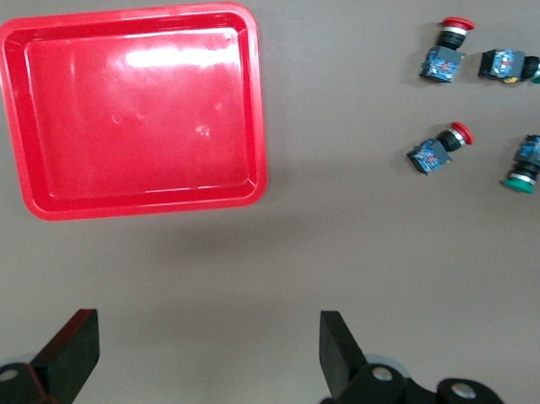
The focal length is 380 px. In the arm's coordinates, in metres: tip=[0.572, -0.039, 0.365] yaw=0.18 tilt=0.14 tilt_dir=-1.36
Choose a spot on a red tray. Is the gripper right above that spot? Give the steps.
Red tray: pixel (135, 112)
Where the gripper would land: (225, 162)
Offset right in the picture ~ -0.121 m
Offset up in the picture ~ 0.072 m
Picture right, in the arm's axes = (cos(yaw), sin(yaw)) = (cos(0.18), sin(0.18)) = (0.984, 0.179)
Picture up, in the arm's axes = (-sin(yaw), cos(yaw)) = (-0.179, 0.984)
Move = offset right * picture right + offset up * picture up = -0.121 * (0.984, 0.179) + 0.072 * (-0.179, 0.984) = (-0.132, 0.049) m
New position = tip + move = (0.572, -0.039) + (-0.132, 0.049) = (0.440, 0.010) m
Distance to move = sqrt((-0.132)**2 + 0.049**2) = 0.141 m
Lined up (within 0.02 m)? 0.141 >= 0.02, so no
